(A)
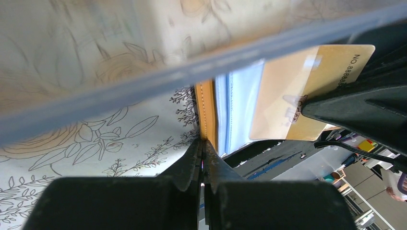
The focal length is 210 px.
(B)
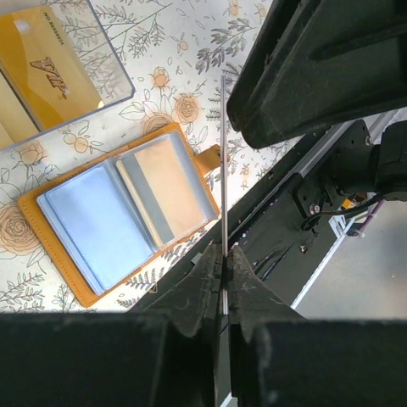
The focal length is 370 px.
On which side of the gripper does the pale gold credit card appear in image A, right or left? right
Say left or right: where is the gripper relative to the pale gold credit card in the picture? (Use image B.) right
